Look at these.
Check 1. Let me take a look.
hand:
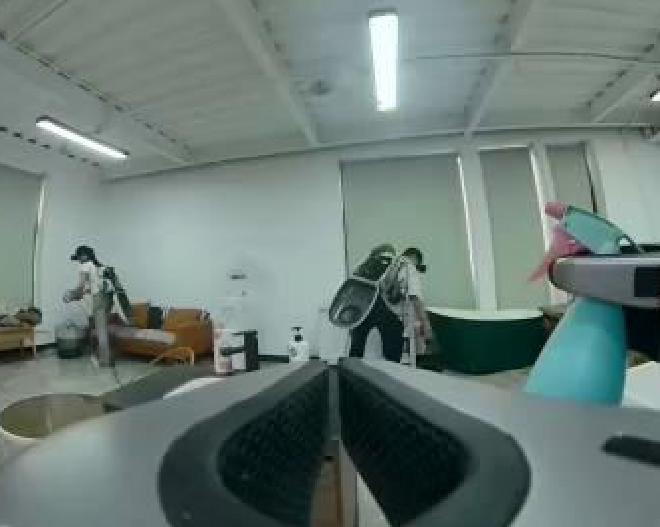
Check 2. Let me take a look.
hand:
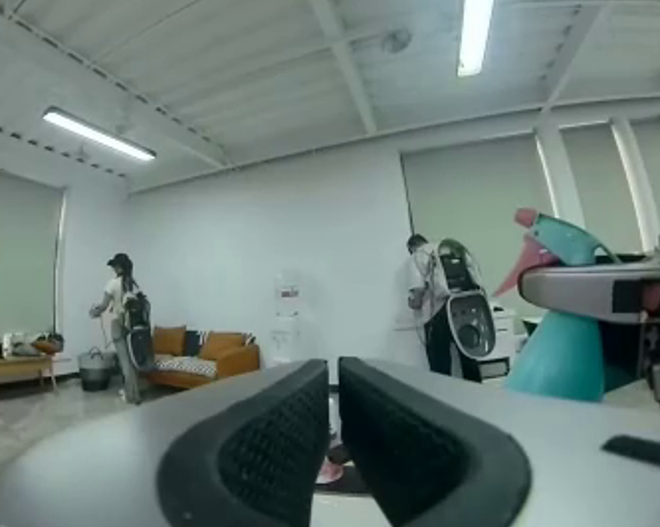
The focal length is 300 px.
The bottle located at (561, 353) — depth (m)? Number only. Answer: 0.16
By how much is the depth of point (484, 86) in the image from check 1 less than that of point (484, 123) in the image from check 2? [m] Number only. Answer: 0.40
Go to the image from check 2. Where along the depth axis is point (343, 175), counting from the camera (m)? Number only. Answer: 3.15
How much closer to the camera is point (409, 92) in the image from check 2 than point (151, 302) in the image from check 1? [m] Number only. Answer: 1.55
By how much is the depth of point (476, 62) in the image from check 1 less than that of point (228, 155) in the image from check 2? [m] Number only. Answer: 1.24
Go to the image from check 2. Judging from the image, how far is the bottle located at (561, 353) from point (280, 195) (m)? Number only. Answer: 3.37
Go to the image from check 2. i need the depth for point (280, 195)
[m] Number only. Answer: 3.34
